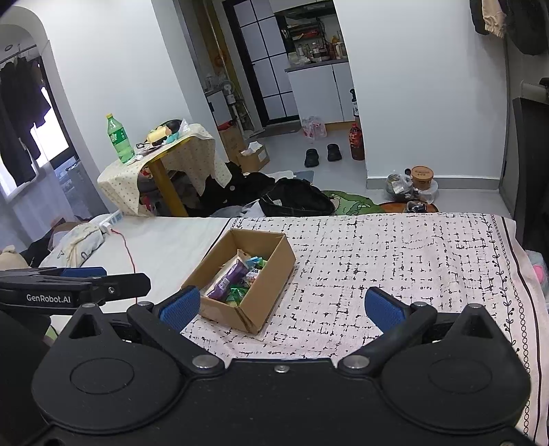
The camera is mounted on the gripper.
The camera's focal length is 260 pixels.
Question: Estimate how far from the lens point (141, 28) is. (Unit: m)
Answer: 1.19

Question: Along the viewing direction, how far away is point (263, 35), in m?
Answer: 2.53

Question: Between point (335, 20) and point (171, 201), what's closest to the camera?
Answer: point (171, 201)

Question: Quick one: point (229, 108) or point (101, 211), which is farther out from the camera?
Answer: point (229, 108)

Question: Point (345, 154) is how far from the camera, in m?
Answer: 2.03

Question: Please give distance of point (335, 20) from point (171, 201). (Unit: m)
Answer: 2.66

